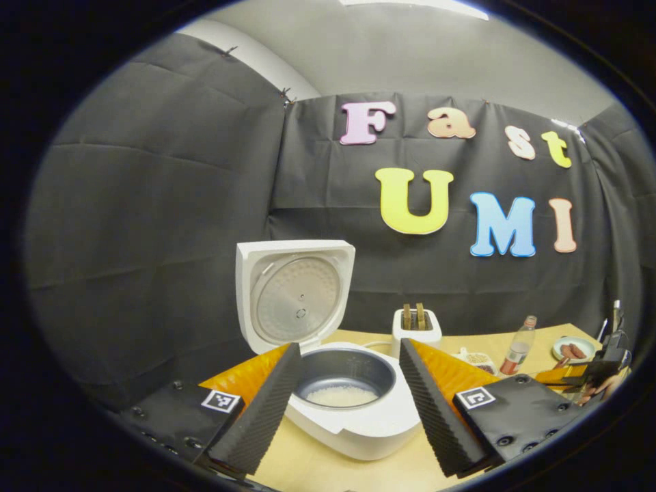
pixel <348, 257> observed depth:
44.5 centimetres.
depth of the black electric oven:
Not found.
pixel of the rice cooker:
<348, 403>
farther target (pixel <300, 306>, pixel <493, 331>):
Pixel <493, 331>.
